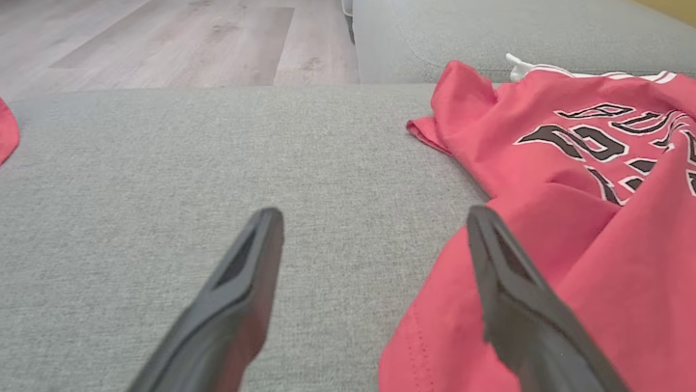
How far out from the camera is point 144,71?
1.49 m

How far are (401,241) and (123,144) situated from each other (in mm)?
209

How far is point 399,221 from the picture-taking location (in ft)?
0.80

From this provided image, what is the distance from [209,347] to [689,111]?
1.242 ft

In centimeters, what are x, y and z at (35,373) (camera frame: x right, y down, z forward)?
(-11.6, 6.6, 17.9)

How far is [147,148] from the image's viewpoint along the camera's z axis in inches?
12.52

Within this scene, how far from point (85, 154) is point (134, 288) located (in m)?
0.15

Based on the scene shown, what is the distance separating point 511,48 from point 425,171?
0.42 m

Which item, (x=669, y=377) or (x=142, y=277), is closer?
(x=669, y=377)

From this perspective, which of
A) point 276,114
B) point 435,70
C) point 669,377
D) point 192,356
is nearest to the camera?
point 192,356

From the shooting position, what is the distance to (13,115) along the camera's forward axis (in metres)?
0.39

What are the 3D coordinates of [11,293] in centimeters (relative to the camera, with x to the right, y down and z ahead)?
(-14.8, 4.3, 21.2)

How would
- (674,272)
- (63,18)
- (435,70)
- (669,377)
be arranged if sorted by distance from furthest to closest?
(63,18), (435,70), (674,272), (669,377)

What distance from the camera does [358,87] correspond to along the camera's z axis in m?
0.42

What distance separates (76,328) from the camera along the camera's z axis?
0.20 metres

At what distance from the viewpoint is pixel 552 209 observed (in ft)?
0.68

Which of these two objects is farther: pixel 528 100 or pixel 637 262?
pixel 528 100

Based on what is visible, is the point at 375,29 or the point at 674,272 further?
the point at 375,29

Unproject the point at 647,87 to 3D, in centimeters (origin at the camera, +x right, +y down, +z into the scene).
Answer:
(23.5, -8.5, 35.2)

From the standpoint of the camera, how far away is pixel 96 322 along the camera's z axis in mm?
197

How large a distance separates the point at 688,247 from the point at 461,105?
0.16 metres

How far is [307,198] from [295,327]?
0.09 meters

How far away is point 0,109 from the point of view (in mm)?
362
